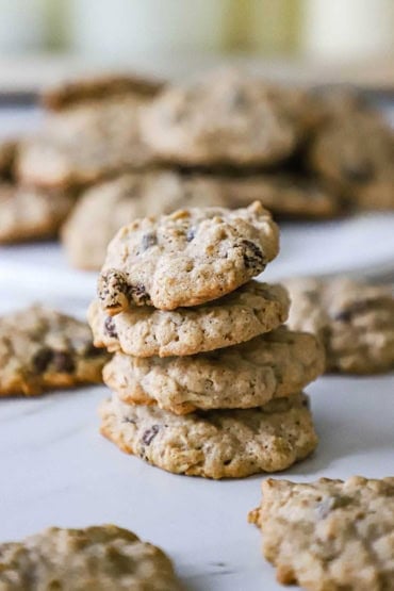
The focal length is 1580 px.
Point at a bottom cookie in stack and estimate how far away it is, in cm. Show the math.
Pixel: (217, 406)
Edge pixels: (102, 419), (307, 397)
Size in the image = √((307 - 102)² + (419 - 397)²) = 206 px
True size ≈ 6.5 cm
Depth = focal length × true size / size in the image = 1580 × 6.5 / 206 = 49.9 cm
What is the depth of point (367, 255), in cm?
70.9
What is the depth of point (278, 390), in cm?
50.2
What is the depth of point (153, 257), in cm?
49.4
